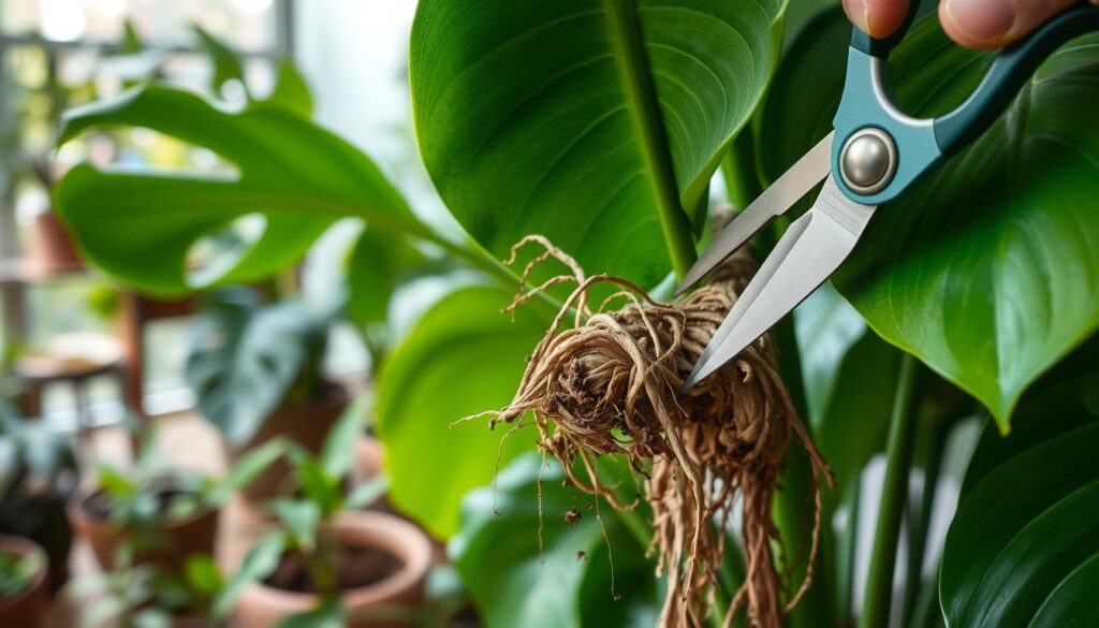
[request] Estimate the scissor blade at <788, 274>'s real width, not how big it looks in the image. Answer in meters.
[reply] 0.012 m
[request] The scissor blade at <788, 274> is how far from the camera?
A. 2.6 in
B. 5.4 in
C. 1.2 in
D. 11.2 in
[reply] D
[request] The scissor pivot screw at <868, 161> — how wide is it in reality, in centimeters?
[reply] 1.4 cm
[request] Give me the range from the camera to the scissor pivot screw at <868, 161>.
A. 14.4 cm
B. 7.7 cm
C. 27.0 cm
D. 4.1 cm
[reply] C
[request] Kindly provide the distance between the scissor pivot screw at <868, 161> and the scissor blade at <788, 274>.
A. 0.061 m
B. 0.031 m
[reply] B
